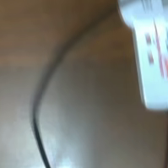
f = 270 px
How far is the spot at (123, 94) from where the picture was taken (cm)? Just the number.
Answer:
36.1
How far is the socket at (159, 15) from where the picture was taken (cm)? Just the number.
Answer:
27.9
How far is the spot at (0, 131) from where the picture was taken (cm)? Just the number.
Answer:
37.4
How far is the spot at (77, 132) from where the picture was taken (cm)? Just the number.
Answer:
37.4
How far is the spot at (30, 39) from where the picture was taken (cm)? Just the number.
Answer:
34.3
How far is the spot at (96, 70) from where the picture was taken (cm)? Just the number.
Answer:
35.3
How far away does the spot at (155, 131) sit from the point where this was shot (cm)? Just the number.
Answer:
37.3
